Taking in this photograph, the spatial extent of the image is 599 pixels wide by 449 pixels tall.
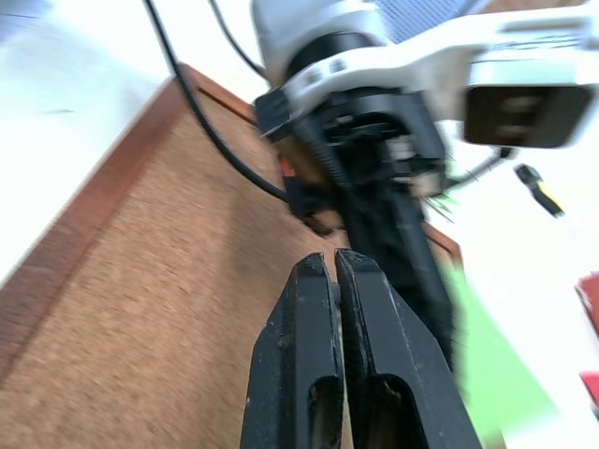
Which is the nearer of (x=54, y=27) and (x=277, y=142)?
(x=277, y=142)

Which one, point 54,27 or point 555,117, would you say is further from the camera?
point 54,27

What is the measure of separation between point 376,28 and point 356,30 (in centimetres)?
1.1

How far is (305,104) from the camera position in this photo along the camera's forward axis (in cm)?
14.1

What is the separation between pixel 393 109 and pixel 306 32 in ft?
0.190

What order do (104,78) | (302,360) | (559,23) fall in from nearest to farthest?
1. (302,360)
2. (559,23)
3. (104,78)

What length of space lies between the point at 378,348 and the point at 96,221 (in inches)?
5.52

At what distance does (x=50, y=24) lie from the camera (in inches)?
8.78

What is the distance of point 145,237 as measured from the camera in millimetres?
167

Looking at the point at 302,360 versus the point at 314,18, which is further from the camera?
the point at 314,18

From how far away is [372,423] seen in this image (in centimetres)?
6.4

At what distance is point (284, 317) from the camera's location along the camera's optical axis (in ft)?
0.241

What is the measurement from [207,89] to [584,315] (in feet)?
1.978

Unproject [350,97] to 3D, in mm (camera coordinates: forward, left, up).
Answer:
(136, -20, 47)

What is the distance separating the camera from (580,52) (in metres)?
0.115

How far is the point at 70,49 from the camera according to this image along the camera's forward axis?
22.0 centimetres

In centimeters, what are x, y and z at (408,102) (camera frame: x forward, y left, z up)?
(13.6, -4.2, 4.5)

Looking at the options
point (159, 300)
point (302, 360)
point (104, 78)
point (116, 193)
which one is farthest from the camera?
point (104, 78)

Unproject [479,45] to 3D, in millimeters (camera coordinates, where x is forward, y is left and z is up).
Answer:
(126, -63, 62)

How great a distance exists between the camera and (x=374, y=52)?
0.136 metres

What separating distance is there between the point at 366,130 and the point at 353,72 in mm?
21

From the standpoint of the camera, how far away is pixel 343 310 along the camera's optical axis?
79 mm

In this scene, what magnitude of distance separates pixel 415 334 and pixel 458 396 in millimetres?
13
